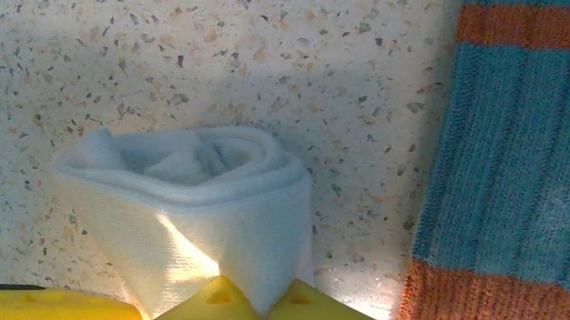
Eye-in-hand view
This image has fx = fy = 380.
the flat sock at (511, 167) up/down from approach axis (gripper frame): Up by 2.9 cm
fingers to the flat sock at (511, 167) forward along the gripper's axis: 1.7 cm
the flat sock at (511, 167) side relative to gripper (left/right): Right
